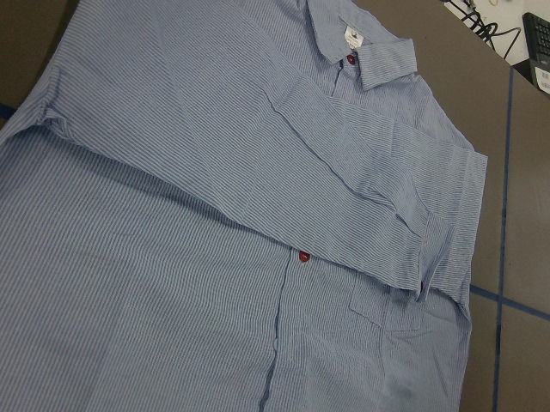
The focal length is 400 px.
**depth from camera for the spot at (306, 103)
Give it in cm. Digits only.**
42.1

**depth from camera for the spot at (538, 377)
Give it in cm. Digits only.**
59.7

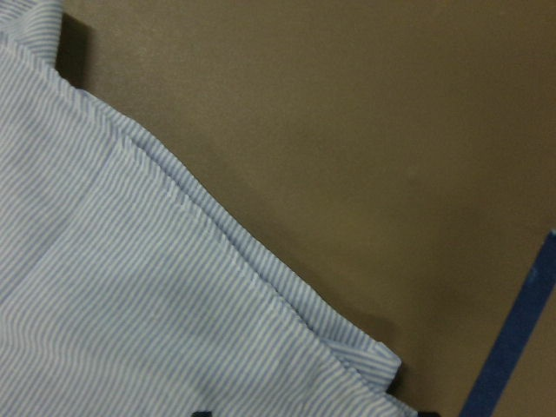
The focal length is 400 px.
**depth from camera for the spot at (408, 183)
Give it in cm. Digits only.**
16.3

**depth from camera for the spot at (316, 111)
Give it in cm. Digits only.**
17.1

